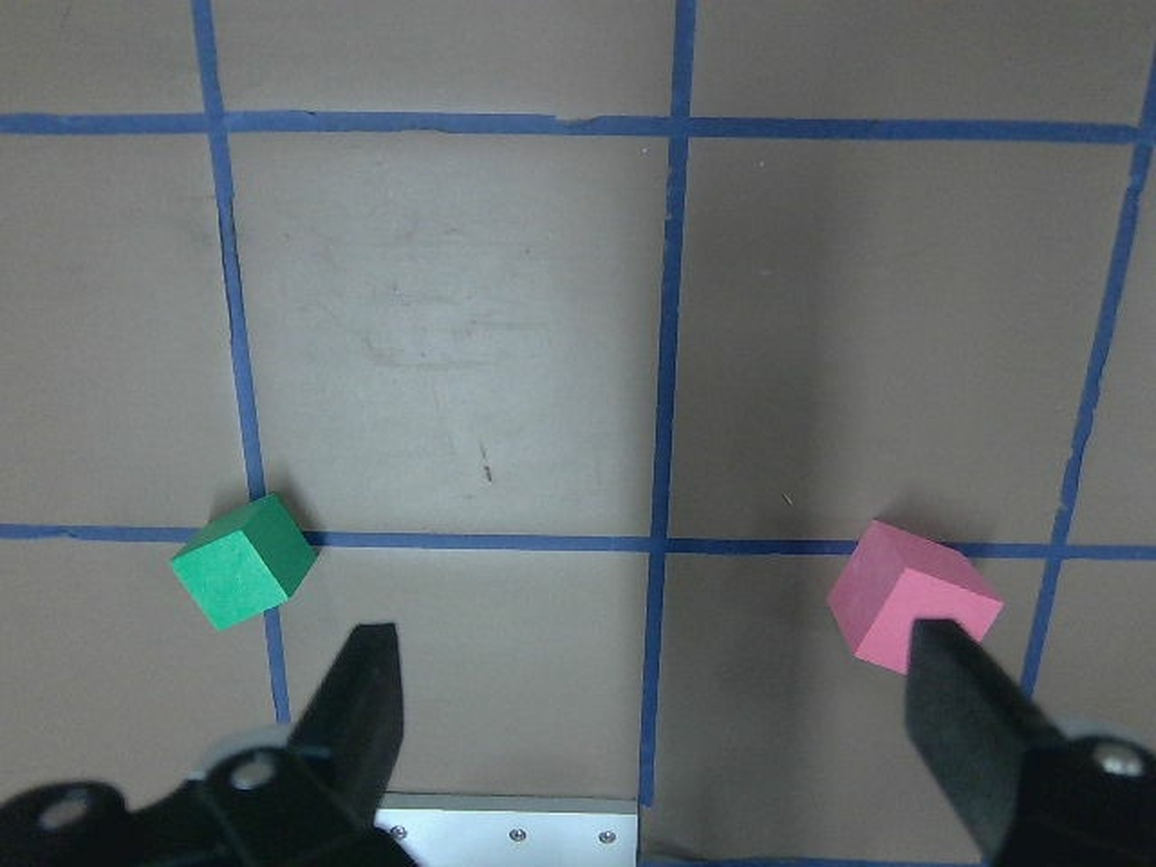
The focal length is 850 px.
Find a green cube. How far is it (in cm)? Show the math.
Position in the image: (250, 559)
Endpoints: (194, 597), (297, 528)
Span in pixels = sqrt((297 - 194)^2 + (597 - 528)^2) = 124 px
Actual span ≈ 6.6 cm
Distance = focal length * actual span / span in pixels = 850 * 6.6 / 124 = 45.2 cm
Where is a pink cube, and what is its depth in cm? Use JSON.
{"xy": [900, 578], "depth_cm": 44.8}
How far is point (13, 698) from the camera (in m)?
0.548
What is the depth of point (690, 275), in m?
0.455
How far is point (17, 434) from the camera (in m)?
0.489
